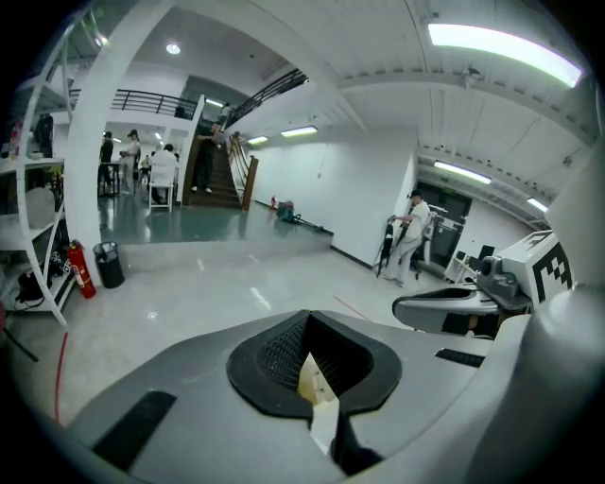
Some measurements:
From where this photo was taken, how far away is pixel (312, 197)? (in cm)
352.1 centimeters

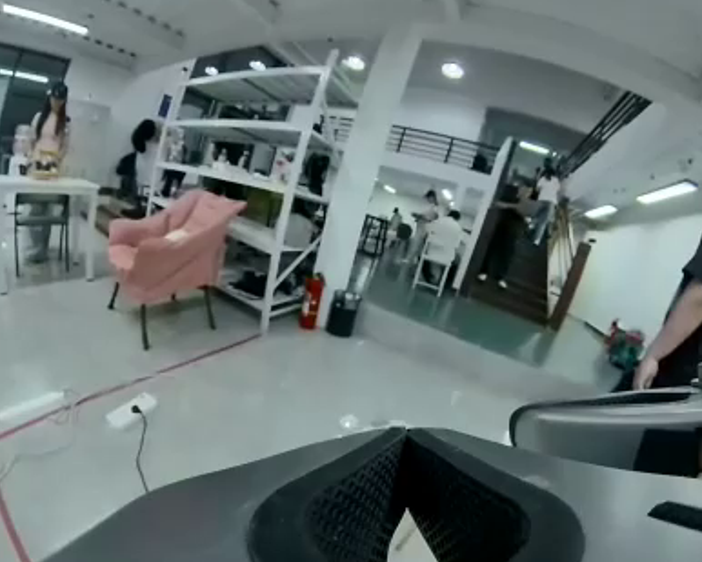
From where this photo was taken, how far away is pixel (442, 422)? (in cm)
137.8 centimeters

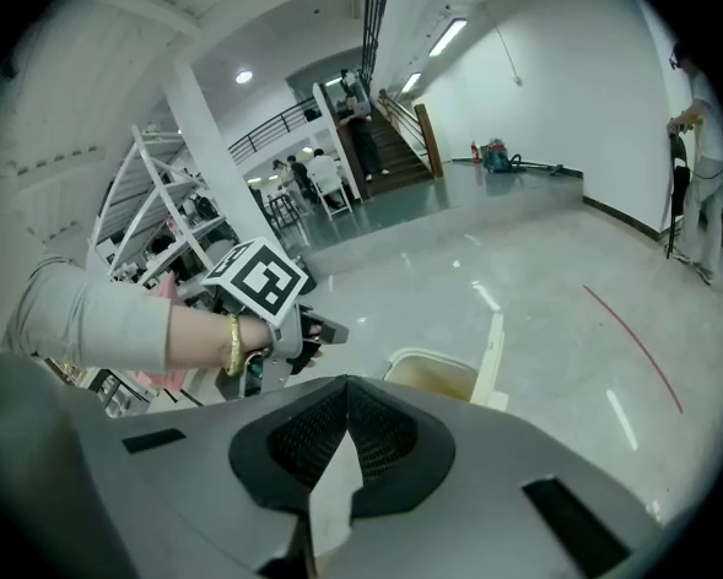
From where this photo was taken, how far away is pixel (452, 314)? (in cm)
99.5 centimeters

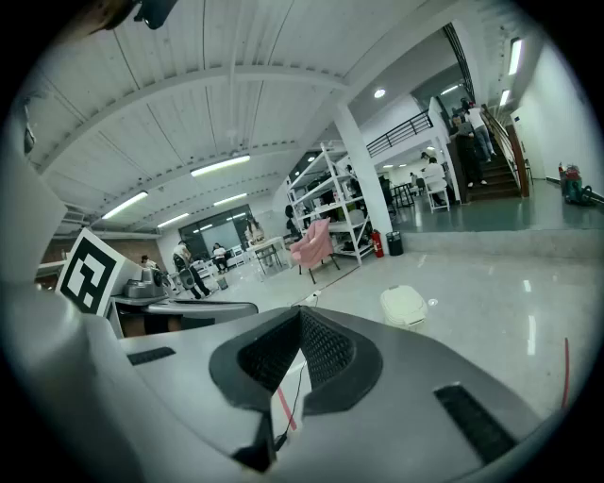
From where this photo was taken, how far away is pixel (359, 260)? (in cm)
214.5 centimeters

